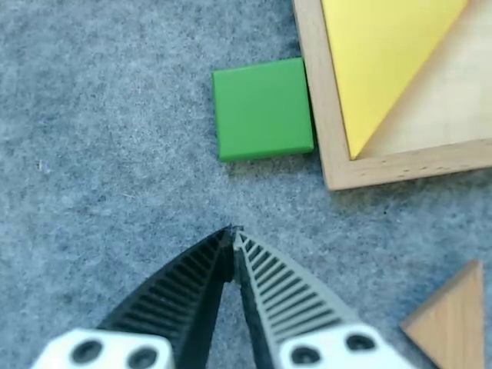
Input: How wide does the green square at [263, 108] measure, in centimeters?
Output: 3.4
